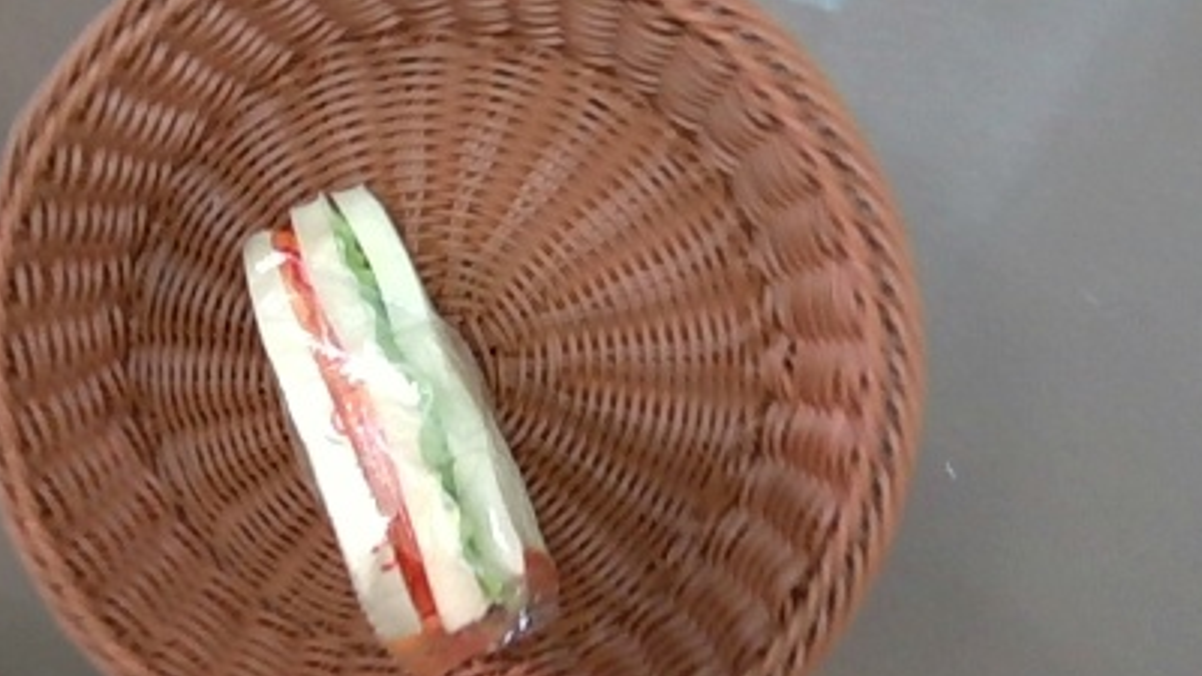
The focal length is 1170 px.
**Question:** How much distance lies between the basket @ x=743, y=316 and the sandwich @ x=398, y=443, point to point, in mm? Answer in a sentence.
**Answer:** It's about 135 mm.

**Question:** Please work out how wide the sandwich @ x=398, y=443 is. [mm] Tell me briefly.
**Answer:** Probably around 52 mm.

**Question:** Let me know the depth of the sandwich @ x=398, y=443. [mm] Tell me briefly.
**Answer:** 317 mm or so.

